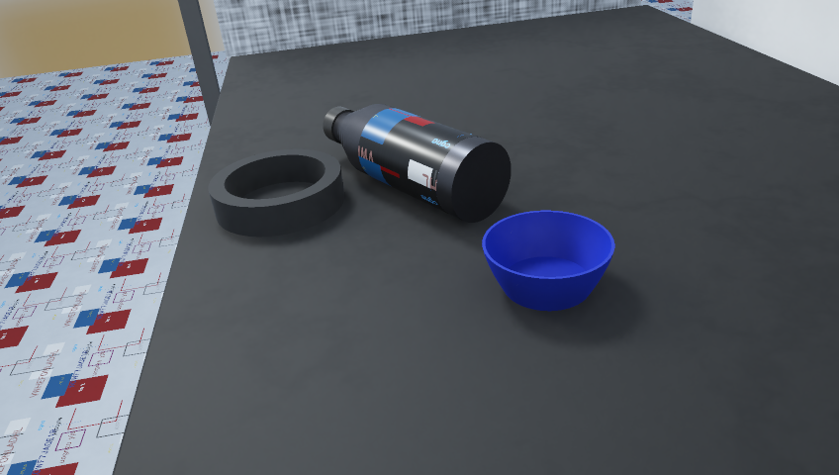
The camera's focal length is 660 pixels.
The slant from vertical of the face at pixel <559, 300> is 24 degrees.
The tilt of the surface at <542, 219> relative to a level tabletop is 76 degrees.
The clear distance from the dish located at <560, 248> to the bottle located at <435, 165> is 1.8 in.
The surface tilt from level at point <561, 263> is 2 degrees.
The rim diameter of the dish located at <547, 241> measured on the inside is 2.8 in.
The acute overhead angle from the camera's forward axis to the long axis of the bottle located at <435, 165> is 38 degrees.
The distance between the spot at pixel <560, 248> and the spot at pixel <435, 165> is 3.9 in.
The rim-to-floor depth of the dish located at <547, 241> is 1.0 in.
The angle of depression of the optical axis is 31 degrees.
